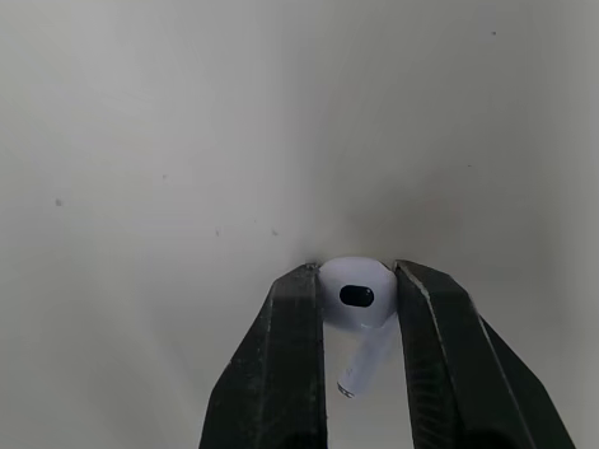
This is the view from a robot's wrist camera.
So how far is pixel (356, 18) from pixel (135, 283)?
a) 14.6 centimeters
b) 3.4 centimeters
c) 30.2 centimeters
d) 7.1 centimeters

d

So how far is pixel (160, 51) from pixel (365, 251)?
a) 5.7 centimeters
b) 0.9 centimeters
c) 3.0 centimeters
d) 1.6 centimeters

a

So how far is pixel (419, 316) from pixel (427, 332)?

0.6 centimeters

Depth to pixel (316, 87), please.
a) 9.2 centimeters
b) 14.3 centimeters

a

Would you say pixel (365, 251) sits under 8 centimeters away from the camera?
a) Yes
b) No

b

